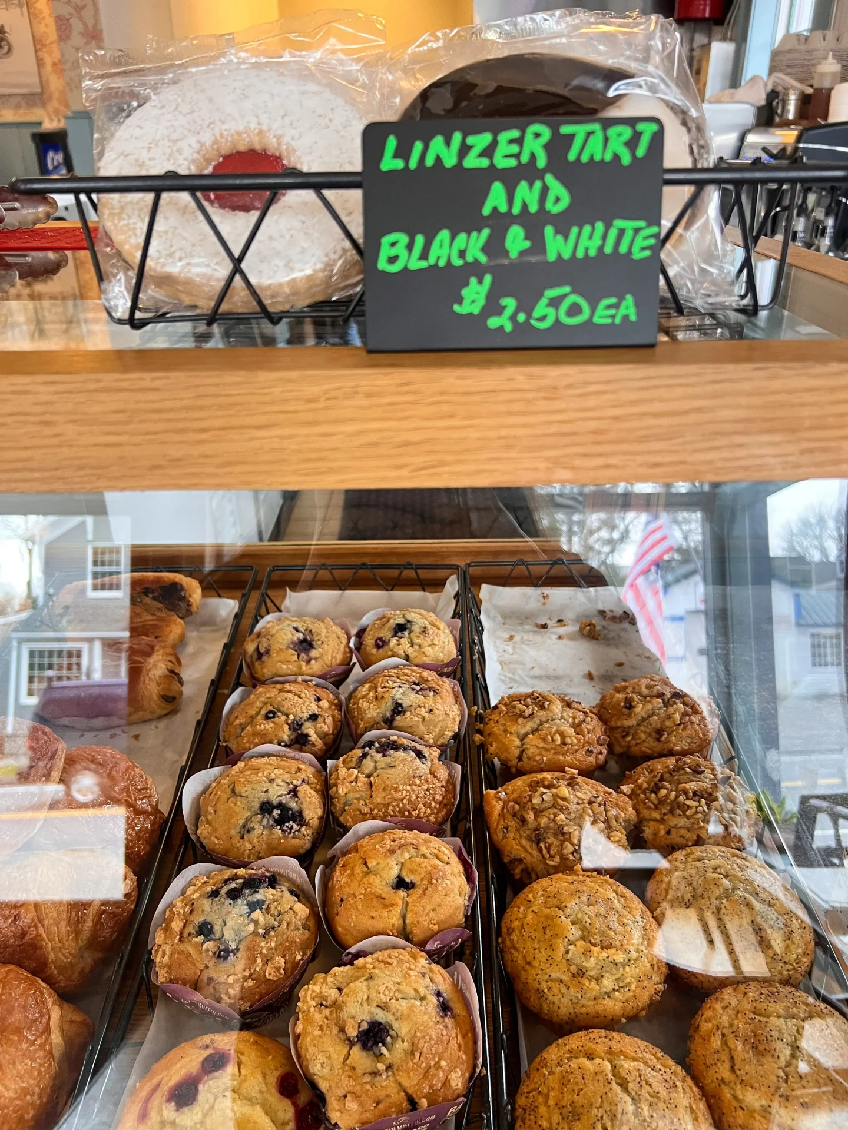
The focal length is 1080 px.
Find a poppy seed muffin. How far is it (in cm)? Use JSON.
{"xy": [728, 919], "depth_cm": 51.8}
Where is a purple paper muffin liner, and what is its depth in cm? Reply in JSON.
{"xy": [269, 1000], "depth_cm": 50.5}
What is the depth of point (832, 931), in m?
0.516
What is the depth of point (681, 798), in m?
0.584
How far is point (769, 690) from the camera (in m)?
0.609
